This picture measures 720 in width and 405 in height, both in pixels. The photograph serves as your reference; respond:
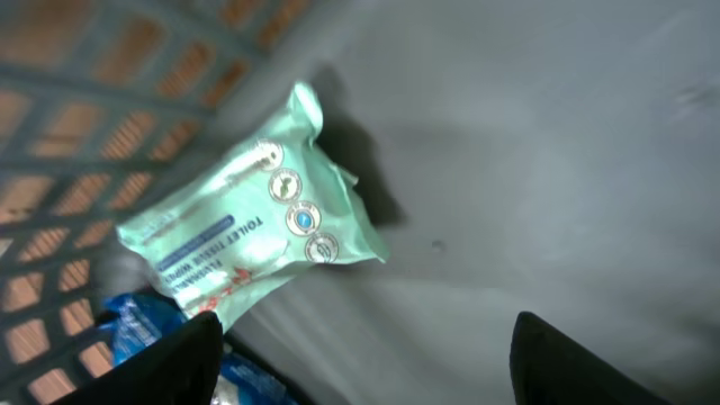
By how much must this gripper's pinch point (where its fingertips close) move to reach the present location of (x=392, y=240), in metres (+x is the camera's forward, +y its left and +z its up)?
(0.080, -0.016, 0.016)

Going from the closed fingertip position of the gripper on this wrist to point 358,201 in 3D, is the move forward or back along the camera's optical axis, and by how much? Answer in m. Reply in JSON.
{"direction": "forward", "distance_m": 0.065}

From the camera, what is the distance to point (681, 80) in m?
0.139

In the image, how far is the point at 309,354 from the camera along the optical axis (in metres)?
0.197

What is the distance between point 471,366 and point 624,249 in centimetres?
8.7

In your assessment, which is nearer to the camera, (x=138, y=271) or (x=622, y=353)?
(x=622, y=353)

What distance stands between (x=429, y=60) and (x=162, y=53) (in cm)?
10.2

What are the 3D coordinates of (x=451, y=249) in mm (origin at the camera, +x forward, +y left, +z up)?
(170, -42, -21)

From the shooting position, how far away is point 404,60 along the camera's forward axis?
15.8 cm

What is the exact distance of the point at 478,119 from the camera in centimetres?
15.7

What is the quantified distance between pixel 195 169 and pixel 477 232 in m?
0.139

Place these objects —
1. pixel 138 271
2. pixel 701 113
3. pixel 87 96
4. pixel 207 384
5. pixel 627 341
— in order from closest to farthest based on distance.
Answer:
pixel 207 384 → pixel 87 96 → pixel 701 113 → pixel 627 341 → pixel 138 271

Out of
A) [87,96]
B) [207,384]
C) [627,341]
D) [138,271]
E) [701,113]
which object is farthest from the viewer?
[138,271]

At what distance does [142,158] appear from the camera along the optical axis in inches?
6.23

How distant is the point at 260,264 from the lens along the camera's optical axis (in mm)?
156

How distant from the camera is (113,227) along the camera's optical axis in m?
0.189

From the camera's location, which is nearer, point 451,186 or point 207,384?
point 207,384

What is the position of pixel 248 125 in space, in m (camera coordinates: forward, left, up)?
(0.173, 0.054, 0.037)

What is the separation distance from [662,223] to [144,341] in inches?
9.24

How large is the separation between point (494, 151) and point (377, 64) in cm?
6.4

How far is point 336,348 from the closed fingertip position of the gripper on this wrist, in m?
0.107

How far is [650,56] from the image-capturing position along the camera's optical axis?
139mm

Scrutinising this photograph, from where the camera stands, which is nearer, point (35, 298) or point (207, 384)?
point (207, 384)

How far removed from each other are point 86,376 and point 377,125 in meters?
0.198

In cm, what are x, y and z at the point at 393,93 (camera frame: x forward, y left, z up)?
(16.2, -1.4, 4.9)

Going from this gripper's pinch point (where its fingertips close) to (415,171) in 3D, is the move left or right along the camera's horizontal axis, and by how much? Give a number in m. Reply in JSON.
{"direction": "right", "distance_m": 0.026}

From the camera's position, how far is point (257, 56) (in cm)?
15.2
